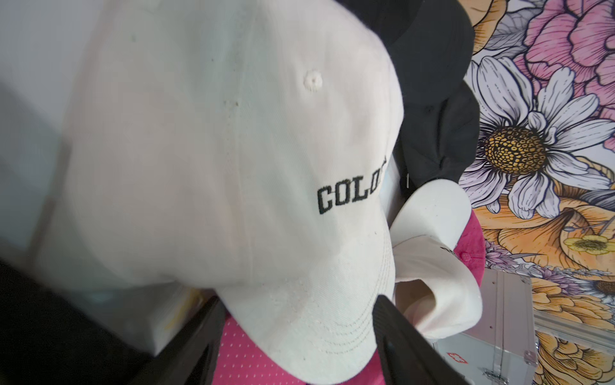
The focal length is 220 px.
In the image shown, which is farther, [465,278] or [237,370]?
[465,278]

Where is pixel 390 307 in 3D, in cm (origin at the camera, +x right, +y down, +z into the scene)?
(3.6, 4.5, 8.6)

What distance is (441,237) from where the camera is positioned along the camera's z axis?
0.979ft

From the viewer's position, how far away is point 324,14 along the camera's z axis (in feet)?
0.30

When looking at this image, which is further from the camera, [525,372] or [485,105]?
[525,372]

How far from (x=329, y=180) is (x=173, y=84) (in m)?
0.07

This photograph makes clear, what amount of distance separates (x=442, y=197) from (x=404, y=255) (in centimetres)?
10.4

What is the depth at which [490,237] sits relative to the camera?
536 millimetres

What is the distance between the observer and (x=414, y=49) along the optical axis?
186 mm

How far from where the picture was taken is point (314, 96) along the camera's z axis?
0.312 feet

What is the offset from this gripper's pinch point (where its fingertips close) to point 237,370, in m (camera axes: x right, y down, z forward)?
(-0.033, 0.038, 0.016)

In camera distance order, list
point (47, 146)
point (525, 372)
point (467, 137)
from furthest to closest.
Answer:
point (525, 372)
point (467, 137)
point (47, 146)

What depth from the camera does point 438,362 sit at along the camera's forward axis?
6.4 cm

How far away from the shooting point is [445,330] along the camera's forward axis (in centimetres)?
22.4

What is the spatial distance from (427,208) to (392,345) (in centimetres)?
24.0

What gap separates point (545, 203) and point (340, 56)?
0.56 m

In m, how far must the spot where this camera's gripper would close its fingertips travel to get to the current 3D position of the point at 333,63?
0.10

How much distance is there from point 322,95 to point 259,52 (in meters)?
0.03

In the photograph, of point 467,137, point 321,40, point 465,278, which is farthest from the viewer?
point 467,137

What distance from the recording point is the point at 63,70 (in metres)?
0.07

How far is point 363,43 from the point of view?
0.328 feet

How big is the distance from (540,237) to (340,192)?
2.040 feet

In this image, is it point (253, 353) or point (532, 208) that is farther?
point (532, 208)

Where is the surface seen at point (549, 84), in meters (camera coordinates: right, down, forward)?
(0.349, -0.133, 0.302)

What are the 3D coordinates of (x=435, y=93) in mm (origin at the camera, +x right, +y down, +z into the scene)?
(135, -87, 216)

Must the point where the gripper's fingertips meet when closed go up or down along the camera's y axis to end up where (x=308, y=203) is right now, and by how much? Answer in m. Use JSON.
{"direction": "up", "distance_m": 0.043}

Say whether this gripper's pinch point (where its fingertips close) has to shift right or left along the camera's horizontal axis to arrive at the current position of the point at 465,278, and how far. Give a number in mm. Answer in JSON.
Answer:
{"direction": "right", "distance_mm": 168}
